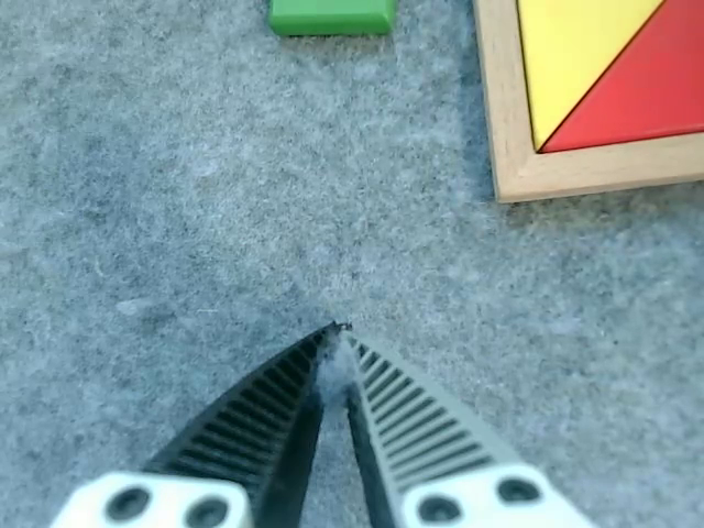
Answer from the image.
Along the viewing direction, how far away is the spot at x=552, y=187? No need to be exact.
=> 0.12 metres.
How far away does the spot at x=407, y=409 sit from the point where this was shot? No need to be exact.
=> 0.09 metres.
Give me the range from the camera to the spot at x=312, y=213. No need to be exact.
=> 0.14 metres.
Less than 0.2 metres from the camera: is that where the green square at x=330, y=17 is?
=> Yes.
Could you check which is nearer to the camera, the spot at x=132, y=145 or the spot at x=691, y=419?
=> The spot at x=691, y=419.
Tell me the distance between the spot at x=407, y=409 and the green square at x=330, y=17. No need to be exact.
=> 0.11 metres.
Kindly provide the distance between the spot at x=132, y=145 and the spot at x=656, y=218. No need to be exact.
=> 0.15 metres.
